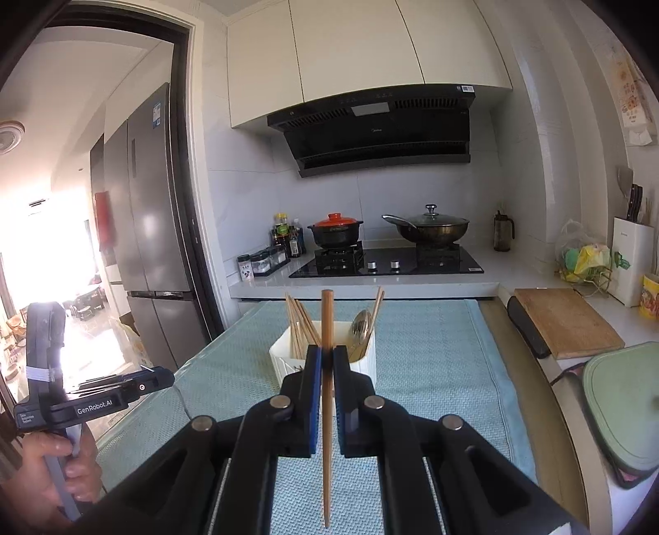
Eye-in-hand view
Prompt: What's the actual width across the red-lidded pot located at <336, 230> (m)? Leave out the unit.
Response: 0.202

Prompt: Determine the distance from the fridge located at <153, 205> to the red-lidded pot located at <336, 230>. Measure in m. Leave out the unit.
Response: 0.889

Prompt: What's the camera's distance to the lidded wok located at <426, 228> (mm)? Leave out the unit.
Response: 863

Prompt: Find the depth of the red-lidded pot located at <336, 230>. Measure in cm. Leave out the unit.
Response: 105.2

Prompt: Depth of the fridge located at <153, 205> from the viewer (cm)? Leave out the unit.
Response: 96.6

